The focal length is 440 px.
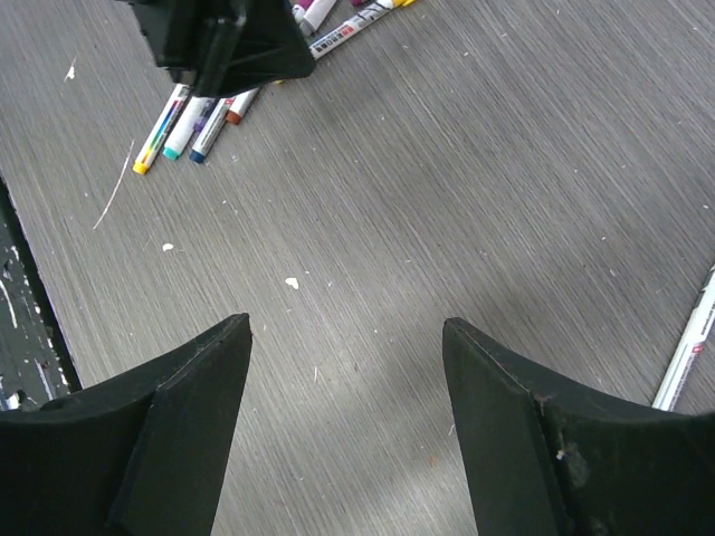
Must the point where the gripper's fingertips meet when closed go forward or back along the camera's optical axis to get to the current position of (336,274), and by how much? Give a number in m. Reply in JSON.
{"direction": "forward", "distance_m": 0.153}

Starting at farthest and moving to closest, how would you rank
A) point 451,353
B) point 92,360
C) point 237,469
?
point 92,360 → point 237,469 → point 451,353

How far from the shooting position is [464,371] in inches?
4.77

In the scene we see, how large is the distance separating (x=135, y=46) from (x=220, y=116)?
115 millimetres

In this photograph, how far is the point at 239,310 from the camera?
0.317 meters

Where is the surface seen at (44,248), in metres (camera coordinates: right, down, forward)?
(-0.258, -0.021, 0.364)

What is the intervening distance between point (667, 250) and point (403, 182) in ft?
0.540

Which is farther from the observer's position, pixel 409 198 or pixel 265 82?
pixel 409 198

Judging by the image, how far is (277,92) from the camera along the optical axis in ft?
1.077

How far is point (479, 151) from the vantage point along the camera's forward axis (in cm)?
28.9

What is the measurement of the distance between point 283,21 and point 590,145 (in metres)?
0.198

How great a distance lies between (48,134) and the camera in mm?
376

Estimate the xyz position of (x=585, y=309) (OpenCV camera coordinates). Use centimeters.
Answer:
(14.2, 2.2, 26.4)

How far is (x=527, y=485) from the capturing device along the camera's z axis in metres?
0.079

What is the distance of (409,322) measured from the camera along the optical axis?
0.944 ft

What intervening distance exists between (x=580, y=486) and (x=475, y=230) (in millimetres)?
235

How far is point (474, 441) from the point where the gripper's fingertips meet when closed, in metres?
0.056

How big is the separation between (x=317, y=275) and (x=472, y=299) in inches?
4.12

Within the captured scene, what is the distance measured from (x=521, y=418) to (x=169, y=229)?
31.5 centimetres

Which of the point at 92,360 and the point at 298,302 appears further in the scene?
the point at 92,360

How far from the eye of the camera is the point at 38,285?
0.363 metres

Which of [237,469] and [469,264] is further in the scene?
[237,469]

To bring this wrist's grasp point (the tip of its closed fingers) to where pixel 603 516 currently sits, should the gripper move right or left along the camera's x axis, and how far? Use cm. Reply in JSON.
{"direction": "right", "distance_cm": 3.7}

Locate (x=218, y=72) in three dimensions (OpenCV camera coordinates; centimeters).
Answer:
(-6.5, -9.8, 21.3)

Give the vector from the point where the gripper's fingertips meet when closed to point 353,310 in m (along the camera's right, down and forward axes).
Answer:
(0.004, 0.008, 0.148)

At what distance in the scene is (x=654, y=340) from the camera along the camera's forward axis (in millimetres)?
254

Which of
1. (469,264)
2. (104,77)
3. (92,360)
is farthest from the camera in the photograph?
(104,77)
